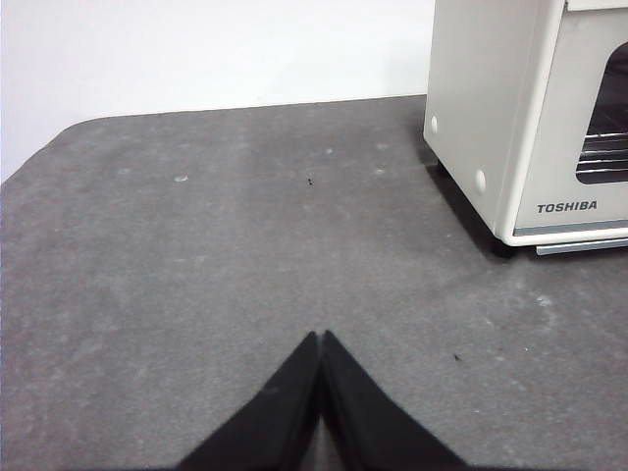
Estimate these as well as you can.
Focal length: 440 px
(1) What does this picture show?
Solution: A mostly empty dark grey surface with a white wall behind it, part of a white Toshiba appliance on the right, and a blurry dark pointed shape at the bottom.
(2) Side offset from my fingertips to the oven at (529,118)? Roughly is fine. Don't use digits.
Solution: Twelve centimetres to the right
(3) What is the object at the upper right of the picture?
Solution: A toaster oven
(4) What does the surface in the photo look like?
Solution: Dark grey, flat and slightly speckled
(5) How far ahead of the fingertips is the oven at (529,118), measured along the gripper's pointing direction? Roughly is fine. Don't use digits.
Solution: Seventeen centimetres
